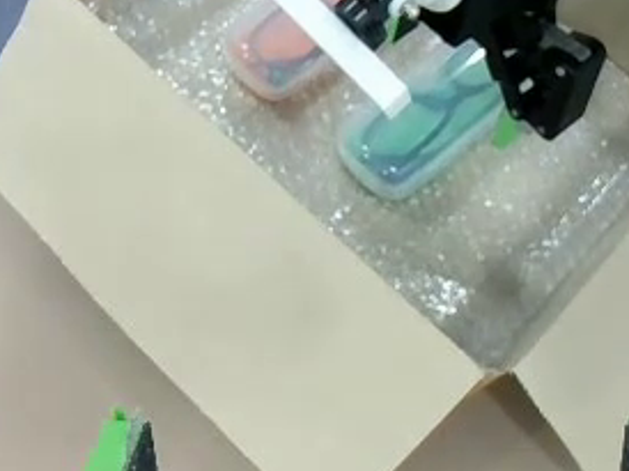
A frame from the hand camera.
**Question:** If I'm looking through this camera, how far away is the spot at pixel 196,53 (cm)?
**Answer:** The distance between the lens and the spot at pixel 196,53 is 54.6 centimetres.

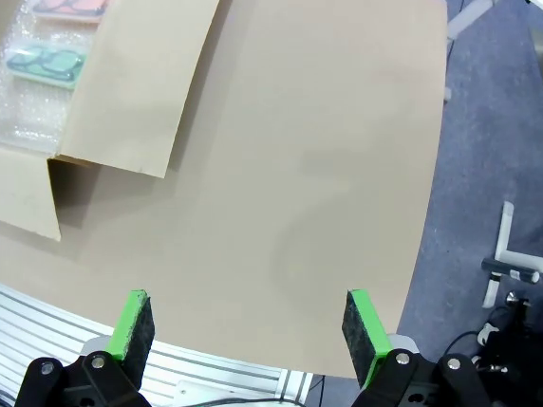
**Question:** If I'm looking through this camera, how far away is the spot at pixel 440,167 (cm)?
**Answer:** The distance between the lens and the spot at pixel 440,167 is 135.4 centimetres.

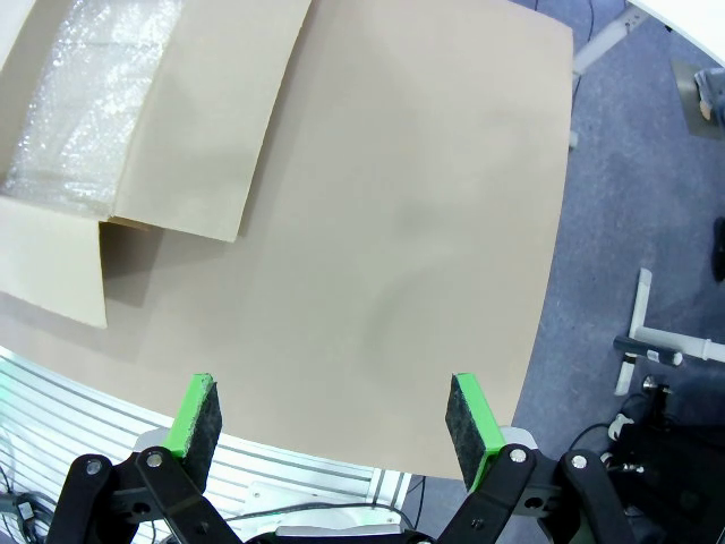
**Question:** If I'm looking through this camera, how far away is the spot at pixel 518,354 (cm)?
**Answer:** The distance between the lens and the spot at pixel 518,354 is 43.9 centimetres.

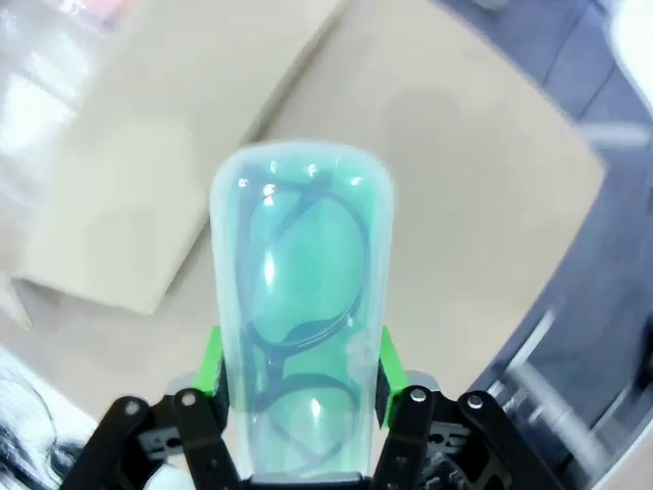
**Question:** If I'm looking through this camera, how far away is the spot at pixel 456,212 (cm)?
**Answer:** The distance between the lens and the spot at pixel 456,212 is 33.7 centimetres.

